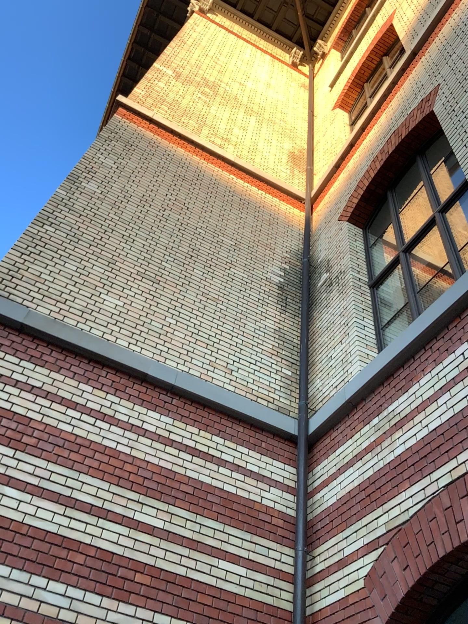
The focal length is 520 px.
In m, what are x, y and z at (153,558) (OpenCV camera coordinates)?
(-0.59, 1.86, 3.85)

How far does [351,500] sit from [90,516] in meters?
2.02

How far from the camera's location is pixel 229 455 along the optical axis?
476 centimetres

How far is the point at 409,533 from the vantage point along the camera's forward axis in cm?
339

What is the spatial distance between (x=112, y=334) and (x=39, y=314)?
2.25 ft

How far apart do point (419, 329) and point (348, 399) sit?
1015 mm

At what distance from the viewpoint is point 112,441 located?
4.32 m

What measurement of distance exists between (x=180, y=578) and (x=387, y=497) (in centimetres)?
163

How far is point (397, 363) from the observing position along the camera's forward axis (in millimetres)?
4359

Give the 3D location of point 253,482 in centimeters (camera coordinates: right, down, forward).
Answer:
(18, 159, 468)

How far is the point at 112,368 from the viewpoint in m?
4.78

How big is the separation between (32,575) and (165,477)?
1234mm

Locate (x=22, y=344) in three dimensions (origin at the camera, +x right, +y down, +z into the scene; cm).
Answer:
(-185, 33, 457)

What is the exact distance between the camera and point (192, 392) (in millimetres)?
4965

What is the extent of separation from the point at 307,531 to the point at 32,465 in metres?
2.33

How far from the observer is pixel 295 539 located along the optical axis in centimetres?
440

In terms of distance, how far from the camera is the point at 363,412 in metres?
4.57

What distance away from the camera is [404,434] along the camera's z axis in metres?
3.90
